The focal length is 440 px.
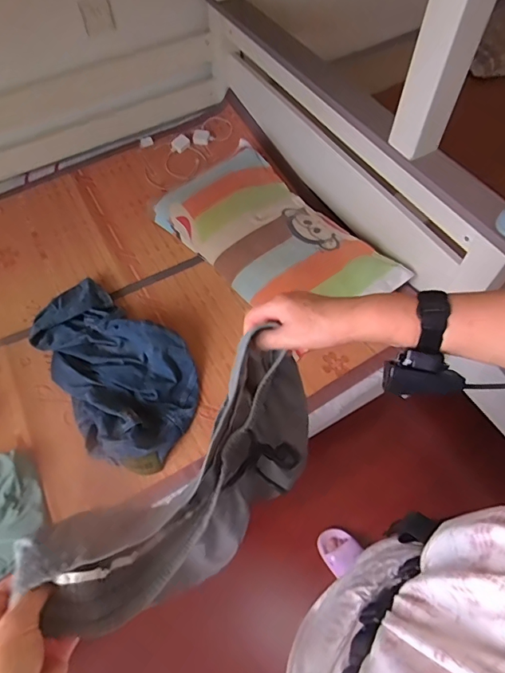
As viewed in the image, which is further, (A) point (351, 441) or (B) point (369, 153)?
(A) point (351, 441)

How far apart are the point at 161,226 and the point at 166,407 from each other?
0.621 metres

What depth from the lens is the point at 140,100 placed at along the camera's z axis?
1620mm

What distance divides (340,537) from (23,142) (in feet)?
5.562

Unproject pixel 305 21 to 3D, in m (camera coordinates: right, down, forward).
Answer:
(0.177, -1.045, 1.451)

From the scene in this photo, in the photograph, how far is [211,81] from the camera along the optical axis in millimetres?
1641

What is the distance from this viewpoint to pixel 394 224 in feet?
3.763

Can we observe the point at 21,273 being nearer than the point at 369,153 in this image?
No

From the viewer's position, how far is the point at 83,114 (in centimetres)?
159.1

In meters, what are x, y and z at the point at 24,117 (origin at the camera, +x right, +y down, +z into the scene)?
(-0.803, -0.770, 1.532)

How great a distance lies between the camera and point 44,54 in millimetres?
1410

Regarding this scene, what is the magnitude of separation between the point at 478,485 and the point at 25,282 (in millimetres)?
1474

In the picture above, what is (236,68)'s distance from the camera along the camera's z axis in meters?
1.505

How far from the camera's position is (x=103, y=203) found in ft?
4.778

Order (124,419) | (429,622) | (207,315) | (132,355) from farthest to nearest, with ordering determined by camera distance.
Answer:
(207,315) → (132,355) → (124,419) → (429,622)

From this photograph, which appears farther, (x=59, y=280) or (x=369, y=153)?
(x=59, y=280)

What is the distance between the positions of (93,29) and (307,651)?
167.0 cm

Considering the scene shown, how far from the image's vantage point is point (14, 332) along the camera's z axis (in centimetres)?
123.5

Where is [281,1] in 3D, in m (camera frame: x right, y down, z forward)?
(0.094, -1.108, 1.441)

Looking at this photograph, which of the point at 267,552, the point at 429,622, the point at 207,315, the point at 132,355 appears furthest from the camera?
the point at 267,552

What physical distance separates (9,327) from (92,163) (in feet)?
2.212

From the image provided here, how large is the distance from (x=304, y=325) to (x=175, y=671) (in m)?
1.216

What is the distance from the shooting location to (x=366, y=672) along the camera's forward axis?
320 mm
